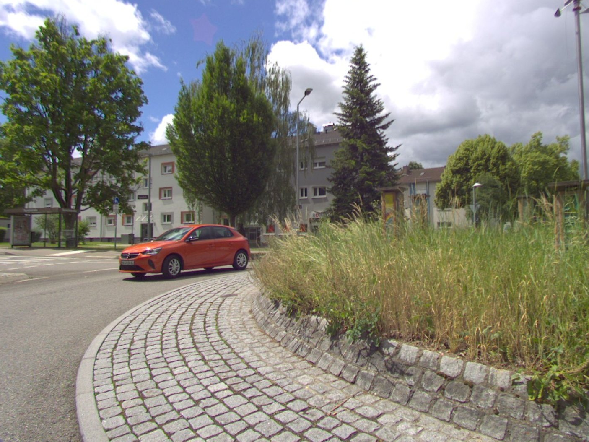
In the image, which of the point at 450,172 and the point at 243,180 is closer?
the point at 243,180

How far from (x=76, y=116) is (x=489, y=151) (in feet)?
146

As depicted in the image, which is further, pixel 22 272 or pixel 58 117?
pixel 58 117

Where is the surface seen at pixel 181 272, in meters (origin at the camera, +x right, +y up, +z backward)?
(-3.03, -1.33, -11.30)

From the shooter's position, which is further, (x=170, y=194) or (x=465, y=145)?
(x=465, y=145)

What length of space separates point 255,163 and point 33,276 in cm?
996

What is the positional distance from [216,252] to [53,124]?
24206 millimetres

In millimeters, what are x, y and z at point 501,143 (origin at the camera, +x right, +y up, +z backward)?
(25457, 9264, -50865)

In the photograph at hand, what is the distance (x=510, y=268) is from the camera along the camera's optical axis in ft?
11.3

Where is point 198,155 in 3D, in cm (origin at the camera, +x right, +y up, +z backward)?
(-453, 298, -1960)

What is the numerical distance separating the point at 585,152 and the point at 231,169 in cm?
1565

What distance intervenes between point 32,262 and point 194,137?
937 cm

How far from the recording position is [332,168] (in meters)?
32.0

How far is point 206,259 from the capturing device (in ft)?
39.3

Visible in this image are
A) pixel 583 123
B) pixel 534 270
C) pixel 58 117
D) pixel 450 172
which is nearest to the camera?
pixel 534 270

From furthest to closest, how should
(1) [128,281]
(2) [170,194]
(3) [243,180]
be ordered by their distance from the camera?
(2) [170,194] > (3) [243,180] > (1) [128,281]

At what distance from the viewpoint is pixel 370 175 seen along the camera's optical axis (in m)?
32.0

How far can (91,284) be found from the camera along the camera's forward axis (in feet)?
35.7

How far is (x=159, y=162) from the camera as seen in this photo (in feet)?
158

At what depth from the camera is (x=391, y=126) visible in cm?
3260

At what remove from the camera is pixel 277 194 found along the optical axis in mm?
31538

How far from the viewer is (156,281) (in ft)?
37.3

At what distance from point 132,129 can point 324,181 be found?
17.5 metres
